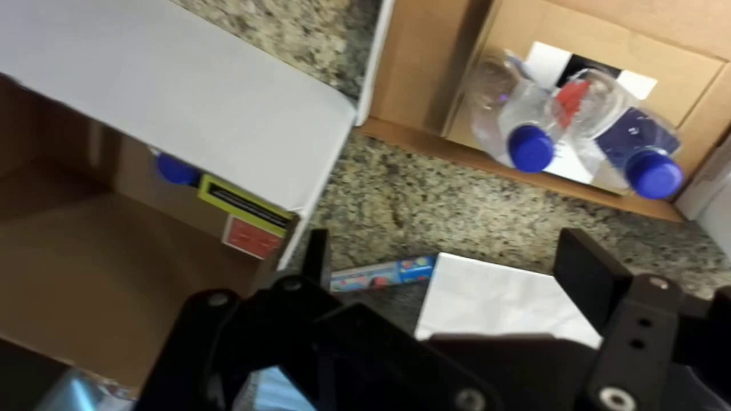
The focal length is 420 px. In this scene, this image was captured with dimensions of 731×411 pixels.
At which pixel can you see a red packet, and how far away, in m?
(250, 237), 0.623 m

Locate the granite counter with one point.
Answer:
[394,194]

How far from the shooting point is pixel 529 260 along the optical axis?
1.982 ft

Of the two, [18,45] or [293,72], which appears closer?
[18,45]

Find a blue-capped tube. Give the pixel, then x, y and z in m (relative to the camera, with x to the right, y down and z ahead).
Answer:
[382, 274], at (0.021, 0.101, 0.619)

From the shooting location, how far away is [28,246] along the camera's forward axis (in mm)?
515

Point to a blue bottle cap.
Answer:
(175,169)

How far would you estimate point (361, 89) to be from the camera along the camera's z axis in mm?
464

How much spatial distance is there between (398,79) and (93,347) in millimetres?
454

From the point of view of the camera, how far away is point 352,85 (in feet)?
1.633

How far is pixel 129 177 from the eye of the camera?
2.029 ft

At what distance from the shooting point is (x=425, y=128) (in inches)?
20.04

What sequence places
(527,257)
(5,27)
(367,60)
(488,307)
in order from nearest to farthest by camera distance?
(5,27)
(367,60)
(488,307)
(527,257)

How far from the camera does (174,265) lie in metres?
0.590

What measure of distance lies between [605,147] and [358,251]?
1.196 ft

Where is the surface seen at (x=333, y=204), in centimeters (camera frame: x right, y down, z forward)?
(-5.0, -0.3, 59.8)

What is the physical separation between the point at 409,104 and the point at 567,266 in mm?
373

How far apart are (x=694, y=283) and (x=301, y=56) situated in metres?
0.615

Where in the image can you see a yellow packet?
[245, 199]

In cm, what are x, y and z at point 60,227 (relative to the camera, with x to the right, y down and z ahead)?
(-40.6, 2.8, 55.3)

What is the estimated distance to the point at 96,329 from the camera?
1.568ft

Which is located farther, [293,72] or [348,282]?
[348,282]
